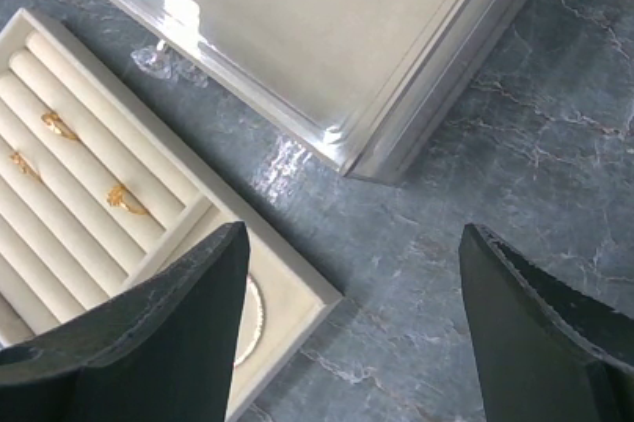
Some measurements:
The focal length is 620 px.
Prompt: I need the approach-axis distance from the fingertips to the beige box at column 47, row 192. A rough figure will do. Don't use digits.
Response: Five inches.

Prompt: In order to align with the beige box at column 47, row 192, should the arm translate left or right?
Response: Left.

